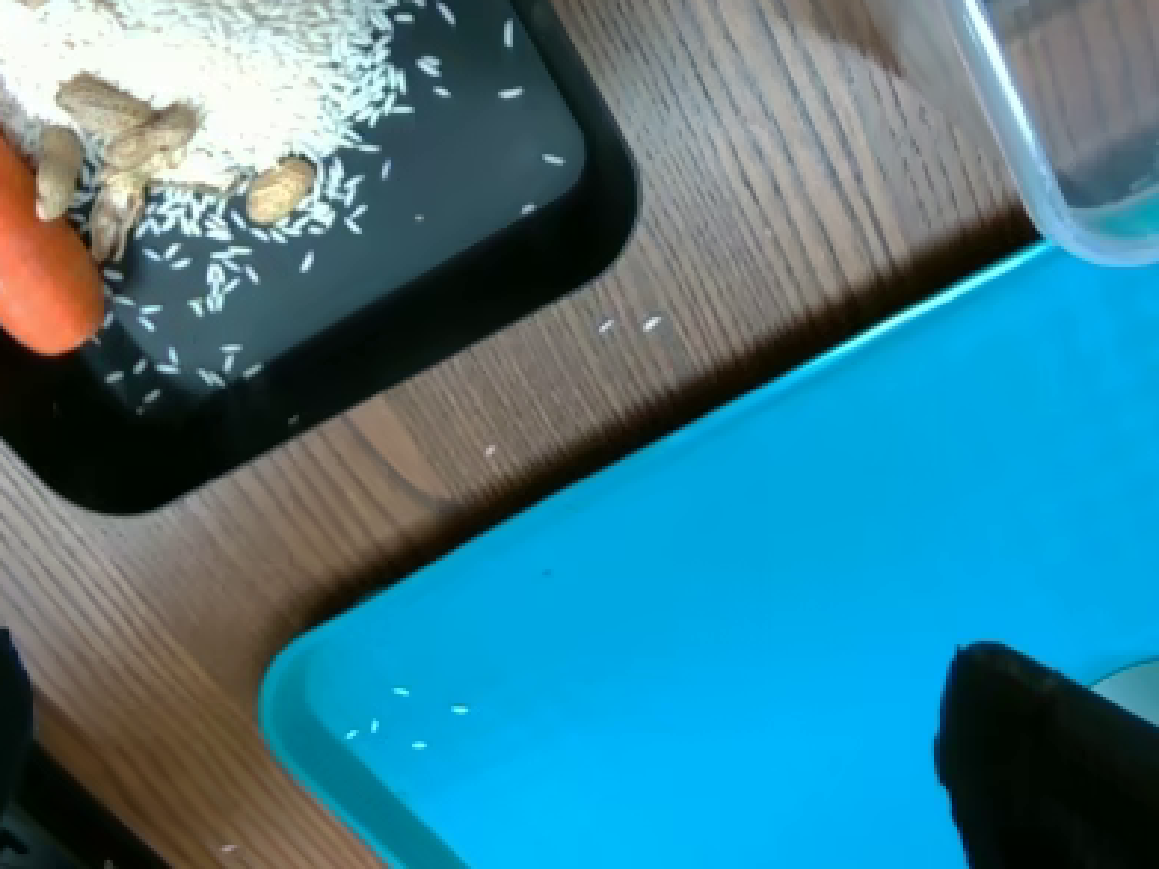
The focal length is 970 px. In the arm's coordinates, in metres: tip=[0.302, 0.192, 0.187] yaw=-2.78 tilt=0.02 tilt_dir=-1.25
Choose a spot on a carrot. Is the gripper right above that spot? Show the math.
Carrot: at (19, 256)
Where the gripper would land: (484, 163)
Gap right in the image ≈ -0.123 m
Gap up in the image ≈ -0.020 m
Image right, in the arm's axes = (cos(yaw), sin(yaw)) = (cos(-2.78), sin(-2.78)) = (-0.935, -0.354)
Image up, in the arm's axes = (-sin(yaw), cos(yaw)) = (0.354, -0.935)
Move = gap right * image right + gap up * image up = -0.123 * (-0.935, -0.354) + (-0.020) * (0.354, -0.935) = (0.108, 0.062) m
Goal = tip + move = (0.302, 0.192) + (0.108, 0.062) = (0.410, 0.254) m
Distance to move = sqrt(0.108^2 + 0.062^2) = 0.125 m
Lined up (within 0.02 m)? 0.125 >= 0.02, so no
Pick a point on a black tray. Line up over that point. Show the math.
Black tray: at (493, 226)
Where the gripper would land: (484, 163)
Gap right in the image ≈ 0.003 m
Gap up in the image ≈ -0.018 m
Image right, in the arm's axes = (cos(yaw), sin(yaw)) = (cos(-2.78), sin(-2.78)) = (-0.935, -0.354)
Image up, in the arm's axes = (-sin(yaw), cos(yaw)) = (0.354, -0.935)
Move = gap right * image right + gap up * image up = 0.003 * (-0.935, -0.354) + (-0.018) * (0.354, -0.935) = (-0.009, 0.016) m
Goal = tip + move = (0.302, 0.192) + (-0.009, 0.016) = (0.293, 0.208) m
Distance to move = sqrt((-0.009)^2 + 0.016^2) = 0.018 m
Lined up before moving (within 0.02 m)? 0.018 < 0.02, so yes
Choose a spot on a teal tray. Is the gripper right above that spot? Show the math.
Teal tray: at (1092, 470)
Where the gripper would land: (484, 163)
Gap right in the image ≈ 0.199 m
Gap up in the image ≈ -0.098 m
Image right, in the arm's axes = (cos(yaw), sin(yaw)) = (cos(-2.78), sin(-2.78)) = (-0.935, -0.354)
Image up, in the arm's axes = (-sin(yaw), cos(yaw)) = (0.354, -0.935)
Move = gap right * image right + gap up * image up = 0.199 * (-0.935, -0.354) + (-0.098) * (0.354, -0.935) = (-0.221, 0.021) m
Goal = tip + move = (0.302, 0.192) + (-0.221, 0.021) = (0.081, 0.213) m
Distance to move = sqrt((-0.221)^2 + 0.021^2) = 0.222 m
Lined up (within 0.02 m)? 0.222 >= 0.02, so no
